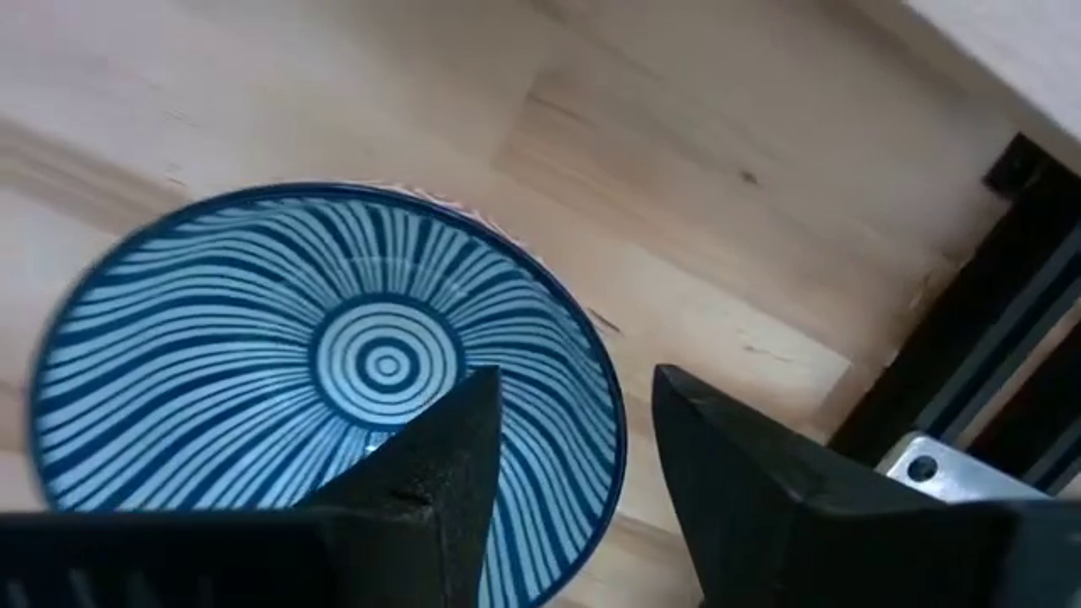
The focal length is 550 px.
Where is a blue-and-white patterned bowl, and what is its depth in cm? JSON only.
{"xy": [321, 397], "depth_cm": 15.8}
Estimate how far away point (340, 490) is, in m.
0.06
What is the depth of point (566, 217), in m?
0.16
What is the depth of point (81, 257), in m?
0.16
